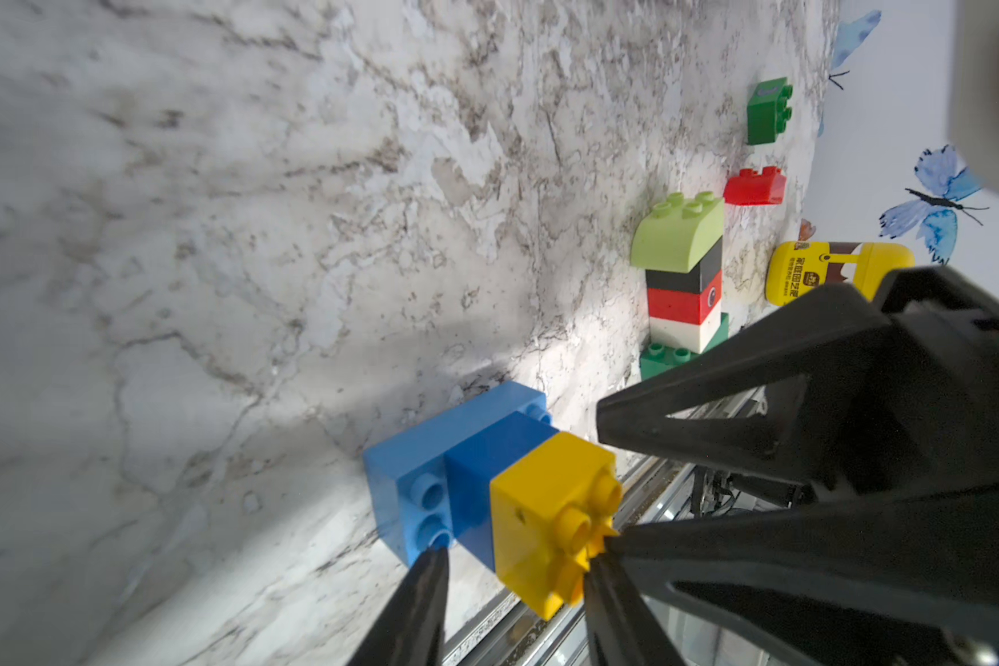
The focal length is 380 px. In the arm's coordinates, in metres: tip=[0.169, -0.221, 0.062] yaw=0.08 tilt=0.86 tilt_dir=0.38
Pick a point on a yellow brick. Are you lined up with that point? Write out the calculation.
Yellow brick: pixel (541, 509)
Spot straight below the gripper: (513, 566)
Gap right in the image ~ 0.000 m
Gap up in the image ~ 0.019 m
Image right, in the arm's axes = (cos(yaw), sin(yaw)) = (cos(0.08), sin(0.08)) = (0.997, 0.080)
Image up, in the arm's axes = (-sin(yaw), cos(yaw)) = (-0.080, 0.997)
Move = gap right * image right + gap up * image up = 0.000 * (0.997, 0.080) + 0.019 * (-0.080, 0.997) = (-0.002, 0.019) m
Goal = tip + move = (0.169, -0.221) + (-0.002, 0.019) = (0.167, -0.202) m
Distance to move = sqrt((-0.002)**2 + 0.019**2) = 0.019 m
Lined up (within 0.02 m)? 0.019 < 0.02, so yes
